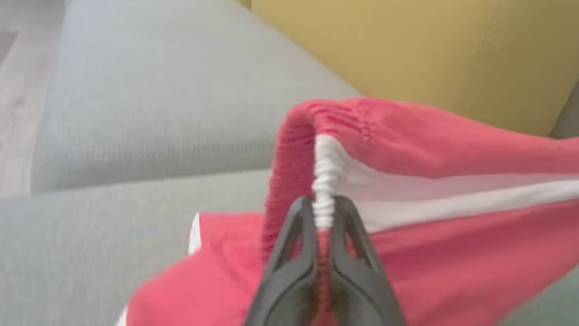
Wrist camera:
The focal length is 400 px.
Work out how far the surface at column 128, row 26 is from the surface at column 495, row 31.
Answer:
Somewhere around 29.7 inches.
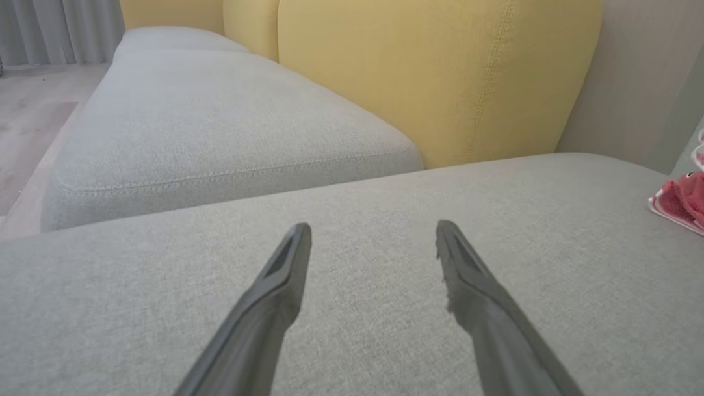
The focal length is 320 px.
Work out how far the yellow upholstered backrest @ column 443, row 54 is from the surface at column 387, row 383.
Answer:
Somewhere around 22.1 inches.
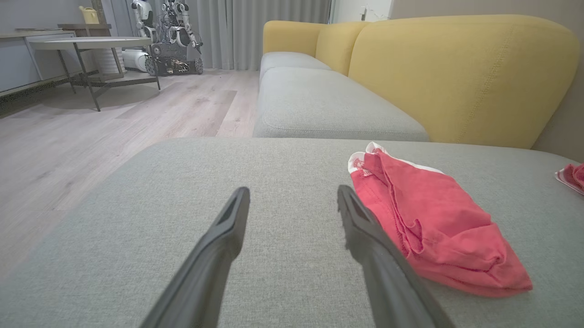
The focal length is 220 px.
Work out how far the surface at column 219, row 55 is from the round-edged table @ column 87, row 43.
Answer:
Somewhere around 85.1 inches.
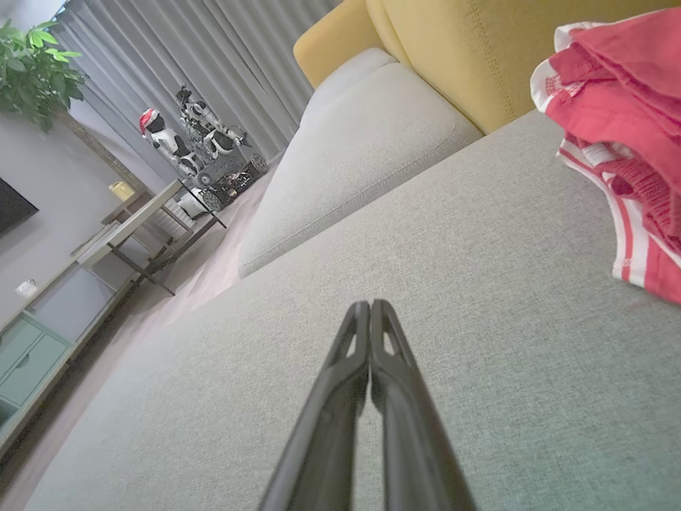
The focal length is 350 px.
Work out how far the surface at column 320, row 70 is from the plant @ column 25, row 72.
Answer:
Somewhere around 86.8 inches.
